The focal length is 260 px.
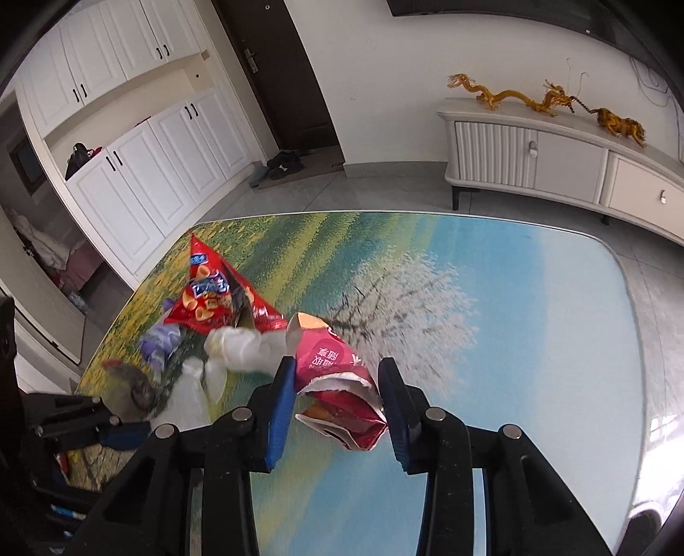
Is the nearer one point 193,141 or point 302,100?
point 193,141

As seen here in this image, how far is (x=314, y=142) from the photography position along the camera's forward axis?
2.042 m

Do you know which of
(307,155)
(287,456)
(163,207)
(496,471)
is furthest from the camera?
(307,155)

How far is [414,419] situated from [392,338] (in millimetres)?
79

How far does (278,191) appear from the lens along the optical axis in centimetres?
164.4

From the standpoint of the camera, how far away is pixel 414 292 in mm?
171

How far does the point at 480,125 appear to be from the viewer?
66.9 centimetres

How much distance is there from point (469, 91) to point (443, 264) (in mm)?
955

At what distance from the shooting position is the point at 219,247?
30.9 cm

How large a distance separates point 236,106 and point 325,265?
7.491 feet

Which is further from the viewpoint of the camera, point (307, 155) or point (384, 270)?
point (307, 155)

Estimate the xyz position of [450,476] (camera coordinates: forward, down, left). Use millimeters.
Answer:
(48, 49, -28)

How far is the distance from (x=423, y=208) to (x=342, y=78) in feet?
2.447

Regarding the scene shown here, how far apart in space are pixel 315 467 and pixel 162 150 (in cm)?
206.8

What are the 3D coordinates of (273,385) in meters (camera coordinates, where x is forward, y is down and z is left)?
(0.093, 0.041, 0.026)

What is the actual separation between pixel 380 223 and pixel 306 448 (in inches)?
7.43

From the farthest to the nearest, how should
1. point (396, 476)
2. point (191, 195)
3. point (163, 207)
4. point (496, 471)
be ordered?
point (191, 195) > point (163, 207) > point (396, 476) > point (496, 471)

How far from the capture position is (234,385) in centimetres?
16.0

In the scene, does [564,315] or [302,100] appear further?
[302,100]

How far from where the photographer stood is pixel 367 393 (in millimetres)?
102

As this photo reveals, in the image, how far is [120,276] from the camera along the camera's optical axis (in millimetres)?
1305

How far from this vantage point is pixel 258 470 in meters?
0.060

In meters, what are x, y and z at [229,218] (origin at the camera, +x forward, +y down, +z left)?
(1.630, -0.411, 0.752)
